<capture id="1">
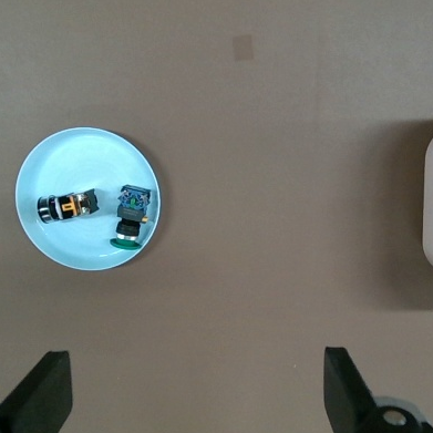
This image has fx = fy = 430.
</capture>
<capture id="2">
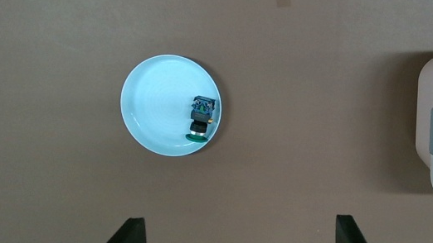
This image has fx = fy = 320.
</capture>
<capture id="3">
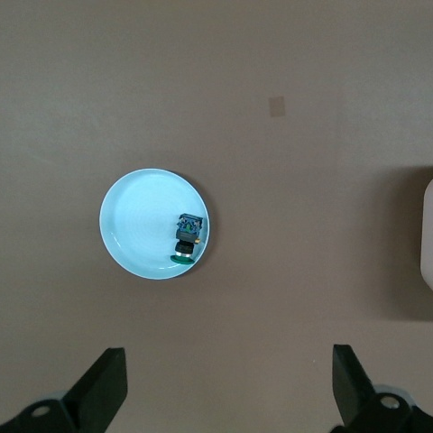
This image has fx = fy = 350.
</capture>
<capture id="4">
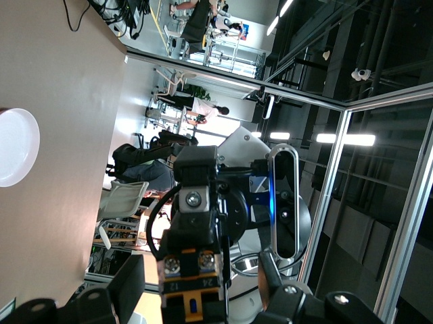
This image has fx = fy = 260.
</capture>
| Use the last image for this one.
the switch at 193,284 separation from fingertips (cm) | 2.2 |
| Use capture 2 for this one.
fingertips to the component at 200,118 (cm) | 40.6 |
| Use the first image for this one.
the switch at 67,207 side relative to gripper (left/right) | left |
